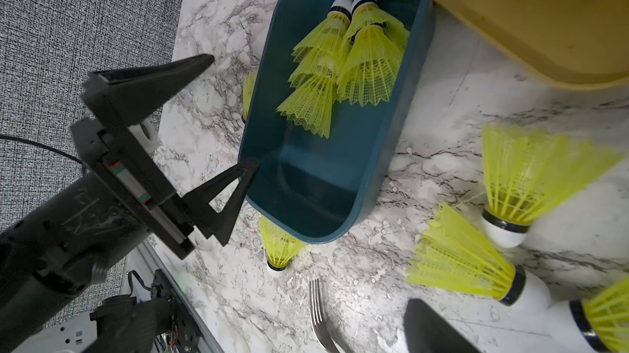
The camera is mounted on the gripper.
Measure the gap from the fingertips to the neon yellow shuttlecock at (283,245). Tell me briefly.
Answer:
Approximately 201 mm.
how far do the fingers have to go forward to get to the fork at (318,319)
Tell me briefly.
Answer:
127 mm in the pointing direction.
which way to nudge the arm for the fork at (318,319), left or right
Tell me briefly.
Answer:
Right.
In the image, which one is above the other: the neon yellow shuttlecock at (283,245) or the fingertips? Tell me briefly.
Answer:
In the image, the neon yellow shuttlecock at (283,245) is above the fingertips.
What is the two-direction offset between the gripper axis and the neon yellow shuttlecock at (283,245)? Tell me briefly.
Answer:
It's 4 mm right and 113 mm down.
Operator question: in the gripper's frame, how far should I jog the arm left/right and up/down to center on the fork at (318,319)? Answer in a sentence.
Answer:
It's 45 mm right and 177 mm down in the gripper's frame.
